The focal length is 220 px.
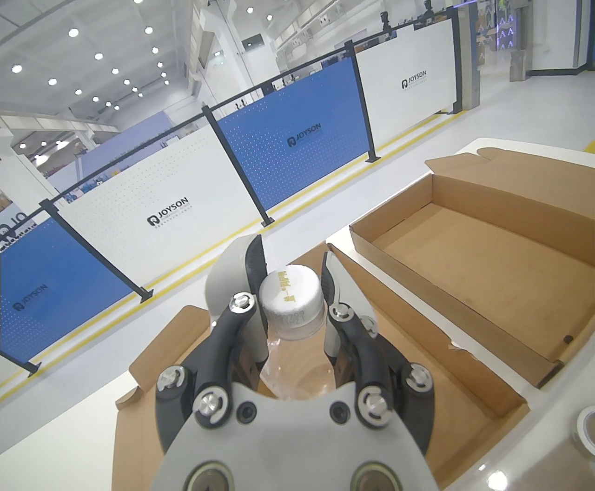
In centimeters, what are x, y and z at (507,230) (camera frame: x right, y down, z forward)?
(35.9, -4.3, 35.3)

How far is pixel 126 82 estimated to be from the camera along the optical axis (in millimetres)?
3331

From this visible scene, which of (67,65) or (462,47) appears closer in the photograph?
(462,47)

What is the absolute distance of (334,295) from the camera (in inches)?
4.15

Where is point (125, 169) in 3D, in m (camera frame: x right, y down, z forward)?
(-1.373, -0.702, 1.753)

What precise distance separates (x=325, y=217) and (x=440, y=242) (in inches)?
67.86

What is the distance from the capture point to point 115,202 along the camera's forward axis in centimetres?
182.1

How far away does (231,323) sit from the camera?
0.087 meters

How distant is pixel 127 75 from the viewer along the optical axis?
3293 mm

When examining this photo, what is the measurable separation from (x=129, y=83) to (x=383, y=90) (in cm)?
390.3

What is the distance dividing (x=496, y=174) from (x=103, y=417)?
2.847ft

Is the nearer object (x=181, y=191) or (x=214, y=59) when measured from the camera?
(x=181, y=191)

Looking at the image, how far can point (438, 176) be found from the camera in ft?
1.401

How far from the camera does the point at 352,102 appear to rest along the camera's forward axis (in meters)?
2.219

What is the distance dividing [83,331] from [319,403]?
3.158m

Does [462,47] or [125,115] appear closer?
[462,47]

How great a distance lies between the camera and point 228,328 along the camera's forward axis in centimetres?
8.5

